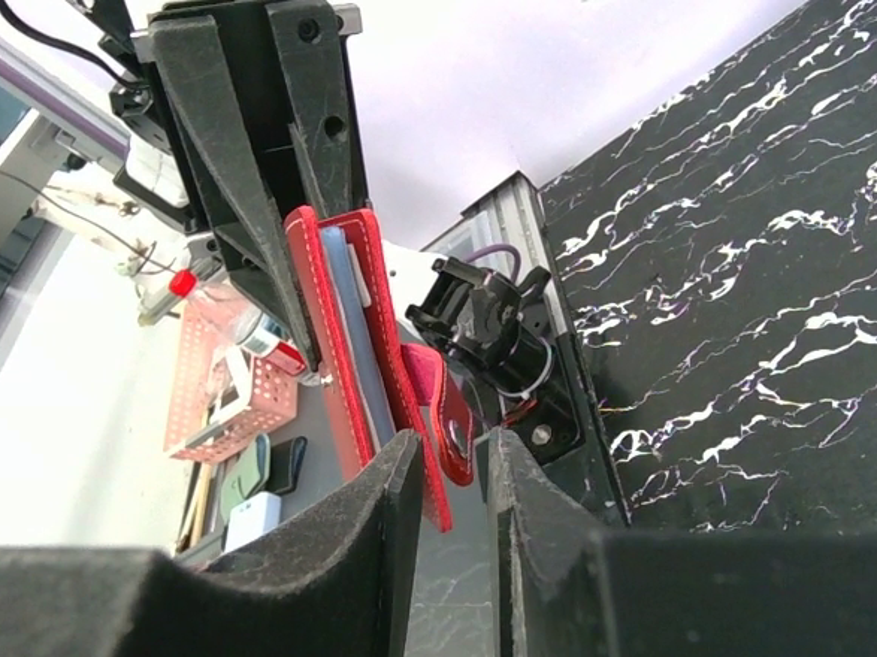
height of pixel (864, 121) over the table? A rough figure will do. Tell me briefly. Its height is 0in.
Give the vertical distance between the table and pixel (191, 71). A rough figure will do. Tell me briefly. It's 16in up.
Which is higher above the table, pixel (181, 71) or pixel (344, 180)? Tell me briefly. It's pixel (181, 71).
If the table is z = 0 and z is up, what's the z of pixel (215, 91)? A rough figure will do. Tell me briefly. It's 15in up.
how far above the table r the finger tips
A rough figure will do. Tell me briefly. The drop is 13in.
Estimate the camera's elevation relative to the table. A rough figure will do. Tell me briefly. It's 17in up.
